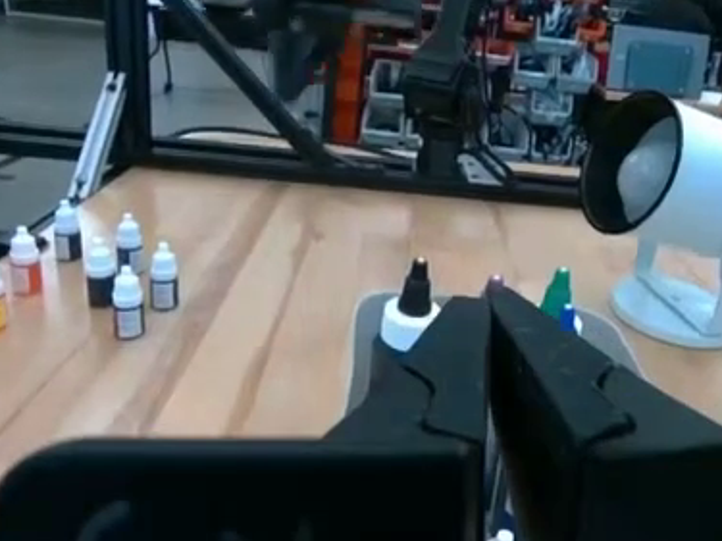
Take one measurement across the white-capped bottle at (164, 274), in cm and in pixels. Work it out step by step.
Real size ~ 4.8 cm
Opposite edges: (164, 243), (164, 310)
Size in pixels = 310 - 243 = 67 px
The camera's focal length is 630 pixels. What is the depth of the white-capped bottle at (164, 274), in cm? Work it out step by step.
Depth = focal length * real size / size in pixels = 630 * 4.8 / 67 = 45.1 cm
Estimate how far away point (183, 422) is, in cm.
34.1
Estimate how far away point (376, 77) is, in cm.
240.0
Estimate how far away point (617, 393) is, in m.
0.067
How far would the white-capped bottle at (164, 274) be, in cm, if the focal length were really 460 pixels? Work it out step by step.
Depth = focal length * real size / size in pixels = 460 * 4.8 / 67 = 33.0 cm
